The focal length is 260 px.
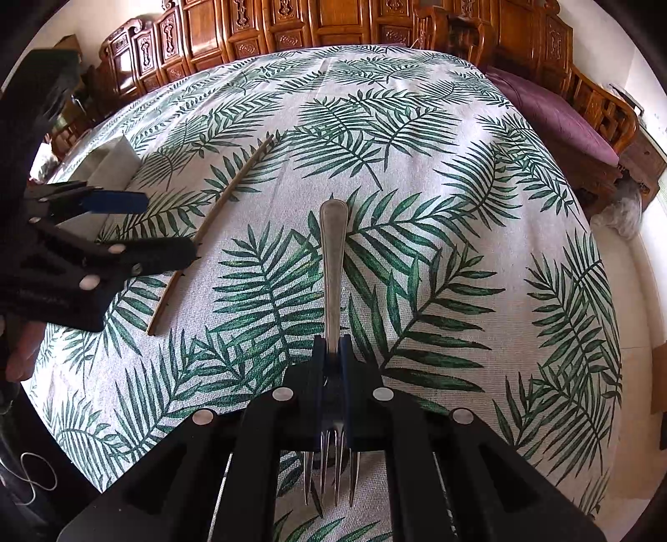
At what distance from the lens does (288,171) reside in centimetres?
19.5

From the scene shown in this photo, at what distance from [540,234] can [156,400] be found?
0.297 metres

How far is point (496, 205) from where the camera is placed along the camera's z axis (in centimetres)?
16.4

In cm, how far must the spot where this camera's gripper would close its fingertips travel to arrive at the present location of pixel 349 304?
2.8

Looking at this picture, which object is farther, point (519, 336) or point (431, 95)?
point (431, 95)

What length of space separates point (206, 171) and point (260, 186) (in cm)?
7.5

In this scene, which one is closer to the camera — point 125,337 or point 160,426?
point 160,426

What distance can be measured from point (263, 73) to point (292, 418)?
52.6cm

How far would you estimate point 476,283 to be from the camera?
5.44 inches

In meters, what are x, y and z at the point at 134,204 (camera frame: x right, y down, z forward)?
(-0.160, -0.062, 0.155)

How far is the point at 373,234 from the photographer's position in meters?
0.159

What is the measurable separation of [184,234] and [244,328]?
0.099 m

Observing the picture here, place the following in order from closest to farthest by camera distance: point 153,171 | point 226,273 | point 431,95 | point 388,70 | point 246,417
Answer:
point 246,417
point 226,273
point 153,171
point 431,95
point 388,70

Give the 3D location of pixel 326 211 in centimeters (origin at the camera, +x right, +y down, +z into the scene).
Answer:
(-0.4, -4.7, 16.6)

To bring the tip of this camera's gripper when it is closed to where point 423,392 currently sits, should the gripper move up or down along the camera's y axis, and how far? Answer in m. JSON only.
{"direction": "down", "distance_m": 0.019}

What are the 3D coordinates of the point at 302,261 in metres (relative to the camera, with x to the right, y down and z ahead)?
(-0.018, -0.012, 0.155)

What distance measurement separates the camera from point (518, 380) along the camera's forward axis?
0.110 metres

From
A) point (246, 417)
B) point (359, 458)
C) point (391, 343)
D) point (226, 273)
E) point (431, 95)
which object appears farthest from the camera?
point (431, 95)

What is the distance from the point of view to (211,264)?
16.1cm

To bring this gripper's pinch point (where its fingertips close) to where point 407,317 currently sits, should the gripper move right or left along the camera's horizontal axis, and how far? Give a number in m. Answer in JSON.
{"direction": "right", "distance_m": 0.040}

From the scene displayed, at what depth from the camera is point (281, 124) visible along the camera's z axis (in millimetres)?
235

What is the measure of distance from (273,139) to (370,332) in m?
0.205

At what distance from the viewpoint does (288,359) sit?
129mm

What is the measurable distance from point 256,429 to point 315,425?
1.8 cm

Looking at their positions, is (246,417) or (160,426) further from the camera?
(160,426)

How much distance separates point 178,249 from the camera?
0.370 ft

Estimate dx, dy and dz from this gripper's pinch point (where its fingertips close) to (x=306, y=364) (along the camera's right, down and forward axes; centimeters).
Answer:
(-1.1, -0.3, -3.0)
